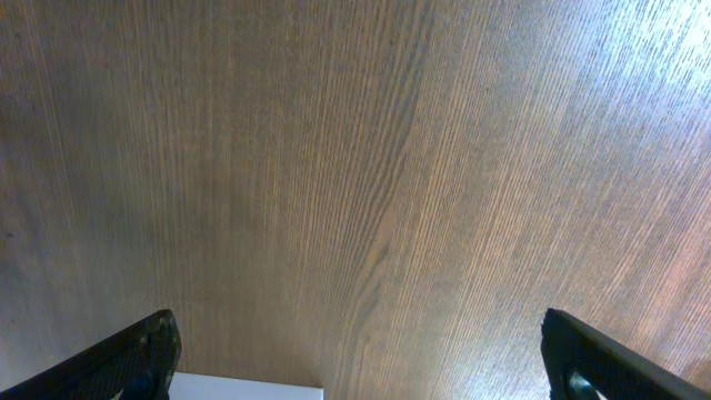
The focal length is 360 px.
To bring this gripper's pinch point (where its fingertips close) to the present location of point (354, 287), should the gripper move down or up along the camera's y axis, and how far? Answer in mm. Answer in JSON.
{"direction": "down", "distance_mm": 42}

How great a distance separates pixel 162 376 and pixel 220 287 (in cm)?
25.3

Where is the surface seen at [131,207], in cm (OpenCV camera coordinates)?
(-18.9, 0.7, 30.6)

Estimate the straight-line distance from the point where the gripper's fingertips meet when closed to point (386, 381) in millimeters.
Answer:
293

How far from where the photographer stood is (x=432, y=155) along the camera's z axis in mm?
262

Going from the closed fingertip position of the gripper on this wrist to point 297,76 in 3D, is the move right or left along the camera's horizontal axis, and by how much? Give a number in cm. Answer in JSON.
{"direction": "left", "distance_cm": 3.8}

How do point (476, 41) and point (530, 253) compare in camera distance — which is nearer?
point (476, 41)

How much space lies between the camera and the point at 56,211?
31.7cm

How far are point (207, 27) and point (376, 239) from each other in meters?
0.198

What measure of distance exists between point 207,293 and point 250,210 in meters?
0.100

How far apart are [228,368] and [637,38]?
1.418 feet

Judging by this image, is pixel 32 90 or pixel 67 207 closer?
pixel 32 90

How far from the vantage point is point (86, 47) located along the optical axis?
0.260 meters

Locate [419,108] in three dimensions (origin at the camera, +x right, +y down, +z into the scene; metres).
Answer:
(0.047, -0.063, 0.251)

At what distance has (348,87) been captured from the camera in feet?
0.824

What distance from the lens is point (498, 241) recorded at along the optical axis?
282 millimetres

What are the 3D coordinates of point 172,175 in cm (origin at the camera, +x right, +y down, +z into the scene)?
(-14.5, -1.9, 29.1)

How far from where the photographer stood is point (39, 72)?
27.1 centimetres

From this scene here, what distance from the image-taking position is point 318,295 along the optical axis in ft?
1.046

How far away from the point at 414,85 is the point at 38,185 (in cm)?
32.7

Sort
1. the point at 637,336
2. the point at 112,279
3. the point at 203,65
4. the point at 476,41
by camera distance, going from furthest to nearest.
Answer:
the point at 112,279 > the point at 637,336 > the point at 203,65 > the point at 476,41

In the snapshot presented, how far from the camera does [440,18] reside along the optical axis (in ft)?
0.753

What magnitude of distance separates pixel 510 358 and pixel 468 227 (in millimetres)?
139

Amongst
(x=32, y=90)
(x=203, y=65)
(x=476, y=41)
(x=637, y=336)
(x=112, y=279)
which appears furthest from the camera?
(x=112, y=279)

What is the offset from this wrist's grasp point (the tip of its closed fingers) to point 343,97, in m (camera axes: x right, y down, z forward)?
(-0.006, -0.106, 0.159)

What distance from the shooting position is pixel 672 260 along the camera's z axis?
273 mm

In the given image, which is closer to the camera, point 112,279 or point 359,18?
point 359,18
